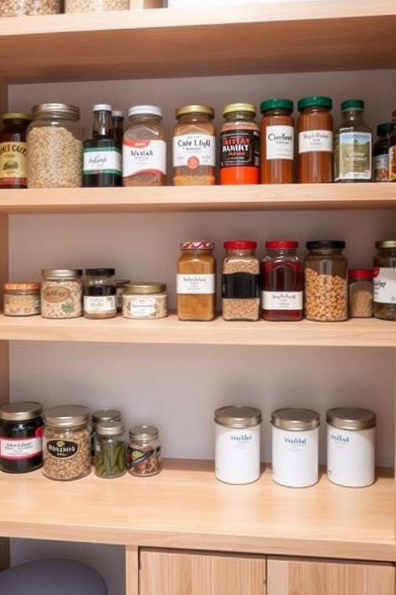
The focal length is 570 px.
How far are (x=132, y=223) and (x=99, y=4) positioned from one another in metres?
0.48

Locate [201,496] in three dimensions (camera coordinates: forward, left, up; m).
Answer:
(1.17, -0.01, -0.40)

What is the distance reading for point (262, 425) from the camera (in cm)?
135

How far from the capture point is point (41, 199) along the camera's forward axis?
108 centimetres

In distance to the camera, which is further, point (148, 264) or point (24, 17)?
point (148, 264)

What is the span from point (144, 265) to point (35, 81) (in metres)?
0.51

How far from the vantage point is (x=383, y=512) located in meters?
1.10

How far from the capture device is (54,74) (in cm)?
129

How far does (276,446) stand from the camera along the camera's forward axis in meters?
1.23

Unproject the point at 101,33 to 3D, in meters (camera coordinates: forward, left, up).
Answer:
(1.02, 0.17, 0.47)

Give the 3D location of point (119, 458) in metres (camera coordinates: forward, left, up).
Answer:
(1.27, 0.17, -0.35)

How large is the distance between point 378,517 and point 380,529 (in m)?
0.05

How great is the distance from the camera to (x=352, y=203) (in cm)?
108

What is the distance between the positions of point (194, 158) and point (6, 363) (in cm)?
70

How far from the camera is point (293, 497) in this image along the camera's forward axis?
1159 millimetres

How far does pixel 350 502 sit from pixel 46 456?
2.10 ft

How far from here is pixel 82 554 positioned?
1.40 metres

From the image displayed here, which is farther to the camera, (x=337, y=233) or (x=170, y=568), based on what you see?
(x=337, y=233)

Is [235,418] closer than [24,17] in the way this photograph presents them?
No

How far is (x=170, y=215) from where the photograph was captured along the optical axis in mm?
1341

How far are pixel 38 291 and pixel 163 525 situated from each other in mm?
547
